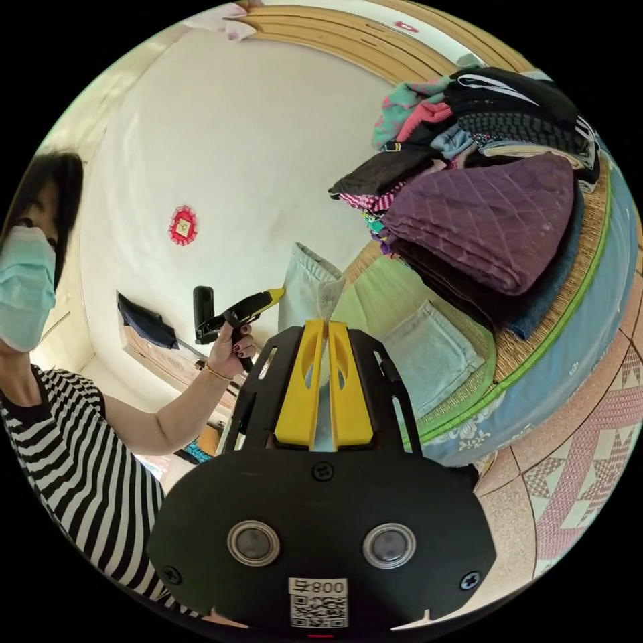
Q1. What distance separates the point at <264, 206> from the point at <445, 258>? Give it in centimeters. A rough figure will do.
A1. ~96 cm

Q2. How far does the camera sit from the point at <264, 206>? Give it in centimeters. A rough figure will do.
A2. Its depth is about 87 cm.

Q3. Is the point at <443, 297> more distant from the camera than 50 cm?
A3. no

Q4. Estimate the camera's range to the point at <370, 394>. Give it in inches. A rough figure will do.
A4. Somewhere near 3 in.

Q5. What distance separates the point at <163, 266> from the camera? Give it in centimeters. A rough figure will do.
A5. The depth is 101 cm.

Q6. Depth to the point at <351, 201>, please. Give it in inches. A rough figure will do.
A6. The camera is 24 in from the point at <351, 201>.

